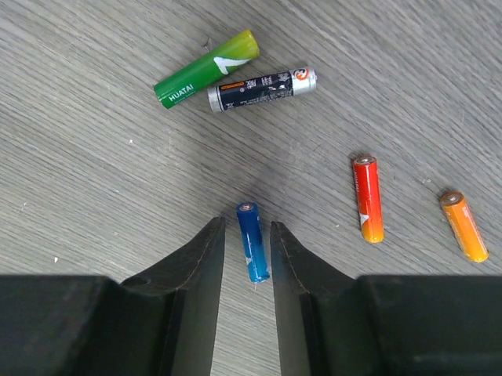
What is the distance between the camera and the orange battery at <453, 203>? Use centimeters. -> about 14.5 cm
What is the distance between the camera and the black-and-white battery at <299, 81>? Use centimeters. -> about 11.7 cm
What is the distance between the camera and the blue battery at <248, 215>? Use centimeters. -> about 14.2 cm
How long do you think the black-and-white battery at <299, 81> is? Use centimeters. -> about 4.2 cm
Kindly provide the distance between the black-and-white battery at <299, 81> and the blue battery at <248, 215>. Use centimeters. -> about 6.2 cm
